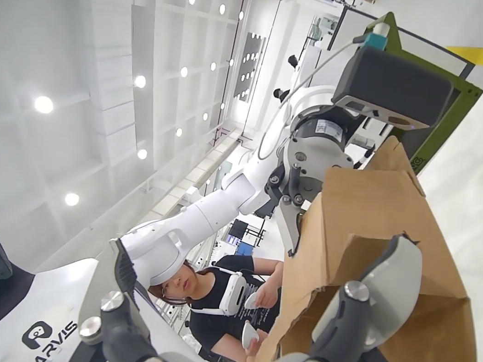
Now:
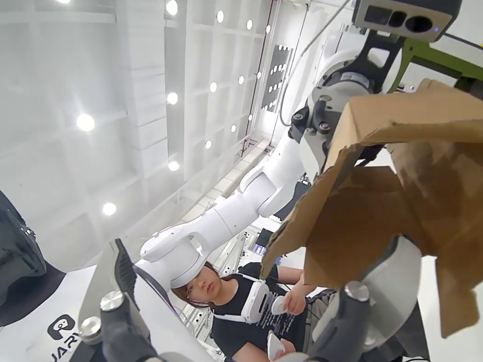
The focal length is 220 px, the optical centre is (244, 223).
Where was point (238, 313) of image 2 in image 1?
[216, 306]
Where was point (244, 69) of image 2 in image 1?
[216, 56]
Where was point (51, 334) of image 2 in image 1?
[26, 343]
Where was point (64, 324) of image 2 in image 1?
[40, 331]
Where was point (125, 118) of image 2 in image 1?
[88, 101]
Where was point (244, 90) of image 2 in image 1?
[217, 77]
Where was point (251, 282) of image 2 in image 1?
[228, 275]
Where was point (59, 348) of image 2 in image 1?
[37, 358]
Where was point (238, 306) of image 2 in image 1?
[216, 300]
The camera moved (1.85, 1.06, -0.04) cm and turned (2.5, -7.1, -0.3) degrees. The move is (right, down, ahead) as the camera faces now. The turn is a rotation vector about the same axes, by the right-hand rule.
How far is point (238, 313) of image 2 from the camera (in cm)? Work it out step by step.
In image 1: (216, 306)
Lens distortion: small
Corrected for the turn = (216, 306) rotated by (-2.5, 7.1, 0.3) degrees = (243, 316)
Parallax in x = 243 - 238 = 5 px, too small to triangulate
Estimated depth ≈ 86.2 cm
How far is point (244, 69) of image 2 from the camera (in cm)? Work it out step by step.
In image 1: (216, 56)
Lens distortion: too large to triangulate
Estimated depth ≈ 575.1 cm
